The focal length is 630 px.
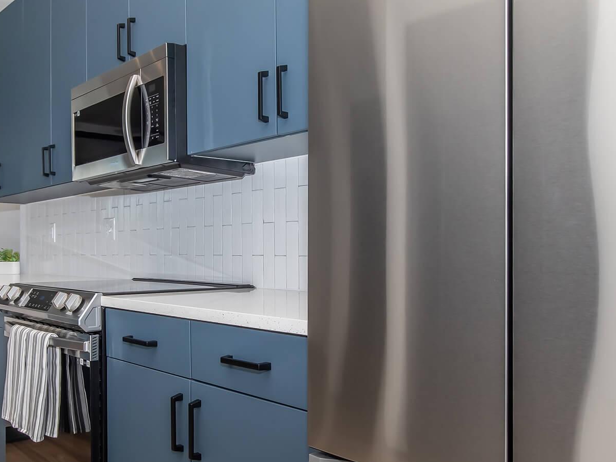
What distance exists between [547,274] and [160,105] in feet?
4.72

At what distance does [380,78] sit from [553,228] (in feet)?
1.21

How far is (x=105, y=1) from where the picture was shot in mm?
2336

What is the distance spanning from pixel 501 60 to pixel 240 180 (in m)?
1.47

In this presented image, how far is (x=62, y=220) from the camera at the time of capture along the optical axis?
329 cm

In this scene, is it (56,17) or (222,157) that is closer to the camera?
(222,157)

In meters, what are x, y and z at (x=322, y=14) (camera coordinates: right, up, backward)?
(0.02, 0.38, -1.15)

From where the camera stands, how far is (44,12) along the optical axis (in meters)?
2.71

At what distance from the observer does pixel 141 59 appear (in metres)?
2.06

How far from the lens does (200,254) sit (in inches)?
96.3

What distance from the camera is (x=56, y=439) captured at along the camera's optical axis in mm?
1971

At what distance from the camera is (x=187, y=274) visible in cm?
249

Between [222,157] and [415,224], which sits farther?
[222,157]

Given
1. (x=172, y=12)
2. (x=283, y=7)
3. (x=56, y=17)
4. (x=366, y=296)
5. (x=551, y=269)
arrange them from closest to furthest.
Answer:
(x=551, y=269)
(x=366, y=296)
(x=283, y=7)
(x=172, y=12)
(x=56, y=17)

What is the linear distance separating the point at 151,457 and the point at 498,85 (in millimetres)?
1318

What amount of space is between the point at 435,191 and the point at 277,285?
4.00 feet

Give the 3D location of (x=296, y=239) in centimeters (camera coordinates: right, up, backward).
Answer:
(-5, -3, -208)

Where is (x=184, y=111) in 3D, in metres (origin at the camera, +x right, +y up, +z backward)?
(-0.39, 0.38, -1.97)

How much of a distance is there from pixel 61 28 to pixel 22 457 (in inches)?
69.4

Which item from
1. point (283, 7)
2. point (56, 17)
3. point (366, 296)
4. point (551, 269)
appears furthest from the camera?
point (56, 17)

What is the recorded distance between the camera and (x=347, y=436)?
3.59 ft

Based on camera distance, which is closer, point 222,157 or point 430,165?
point 430,165

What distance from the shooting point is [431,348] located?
966 millimetres
